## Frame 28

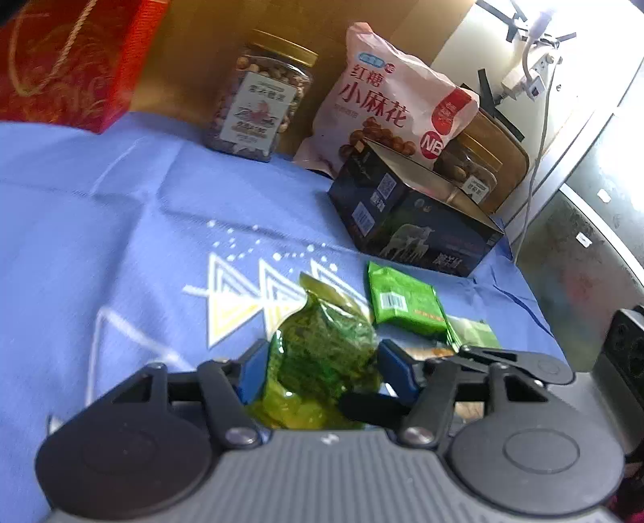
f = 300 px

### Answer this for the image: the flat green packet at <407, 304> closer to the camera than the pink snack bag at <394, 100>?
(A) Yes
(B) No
A

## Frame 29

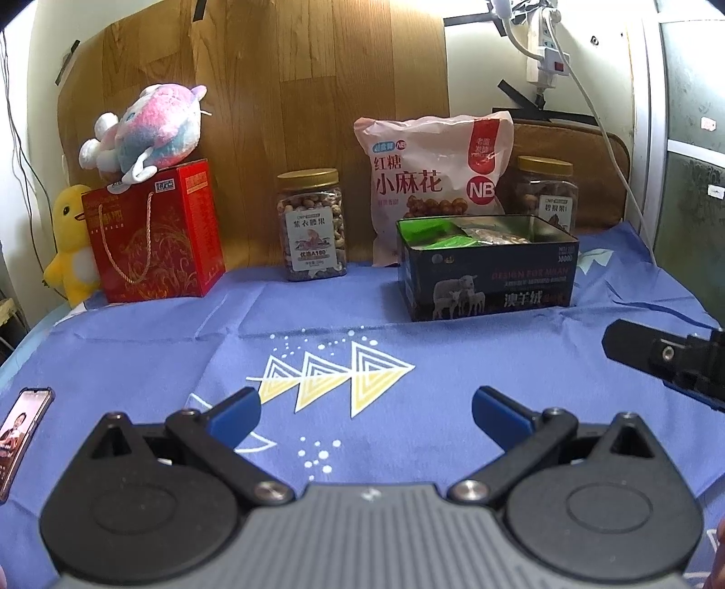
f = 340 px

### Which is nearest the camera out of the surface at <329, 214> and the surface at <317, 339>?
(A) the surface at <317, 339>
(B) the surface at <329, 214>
A

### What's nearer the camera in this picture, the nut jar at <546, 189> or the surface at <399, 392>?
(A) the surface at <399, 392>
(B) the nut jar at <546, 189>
A

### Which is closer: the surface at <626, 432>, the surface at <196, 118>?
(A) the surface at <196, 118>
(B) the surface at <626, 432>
B

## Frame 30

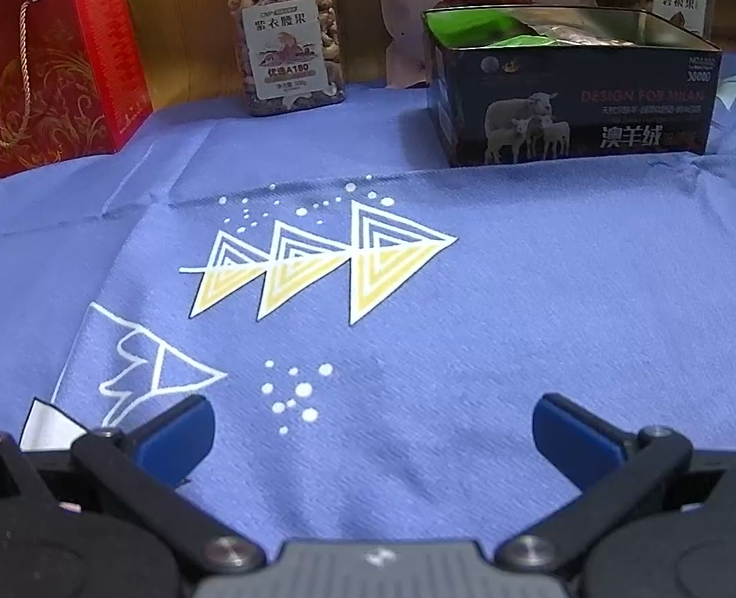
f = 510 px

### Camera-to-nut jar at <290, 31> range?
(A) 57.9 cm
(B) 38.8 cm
B

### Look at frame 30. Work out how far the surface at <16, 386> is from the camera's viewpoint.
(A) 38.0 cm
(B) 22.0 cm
B

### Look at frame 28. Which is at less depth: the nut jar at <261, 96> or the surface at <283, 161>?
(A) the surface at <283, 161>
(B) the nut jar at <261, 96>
B

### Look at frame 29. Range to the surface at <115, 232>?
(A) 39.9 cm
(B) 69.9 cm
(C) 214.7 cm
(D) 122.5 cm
A

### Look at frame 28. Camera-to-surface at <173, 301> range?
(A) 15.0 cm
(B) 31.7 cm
A

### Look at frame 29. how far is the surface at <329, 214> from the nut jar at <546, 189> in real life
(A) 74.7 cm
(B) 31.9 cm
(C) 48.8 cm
B

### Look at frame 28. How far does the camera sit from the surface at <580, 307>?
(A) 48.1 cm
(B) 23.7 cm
A

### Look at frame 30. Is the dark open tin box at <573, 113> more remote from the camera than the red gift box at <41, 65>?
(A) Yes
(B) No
B

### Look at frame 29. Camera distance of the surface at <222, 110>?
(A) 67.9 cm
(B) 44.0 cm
B

